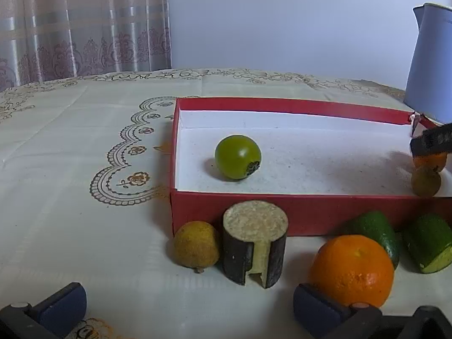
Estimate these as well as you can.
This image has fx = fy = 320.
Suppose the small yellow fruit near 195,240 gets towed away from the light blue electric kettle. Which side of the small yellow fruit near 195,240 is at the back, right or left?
right
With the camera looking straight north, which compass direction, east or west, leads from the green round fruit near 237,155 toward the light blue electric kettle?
east
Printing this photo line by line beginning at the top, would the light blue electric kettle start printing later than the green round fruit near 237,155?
no
